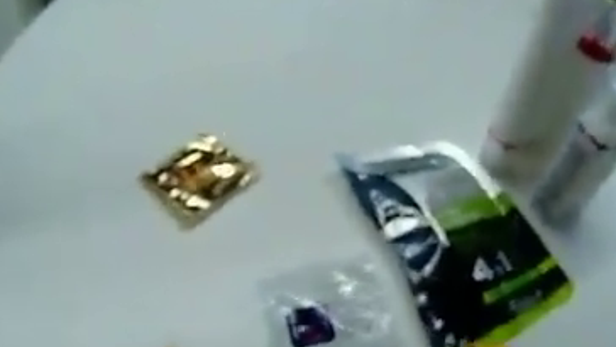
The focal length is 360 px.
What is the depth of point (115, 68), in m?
0.339
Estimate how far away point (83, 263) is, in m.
0.187
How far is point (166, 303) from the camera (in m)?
0.178
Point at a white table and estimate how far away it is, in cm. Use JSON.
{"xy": [75, 207], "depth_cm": 21.4}
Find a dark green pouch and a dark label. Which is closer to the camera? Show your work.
Dark green pouch: at (456, 251), depth ≈ 20.9 cm
Dark label: at (325, 319), depth ≈ 18.0 cm
Compare the depths: 18.0 < 20.9
Answer: dark label
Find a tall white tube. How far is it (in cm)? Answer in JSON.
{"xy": [549, 63], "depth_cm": 18.5}
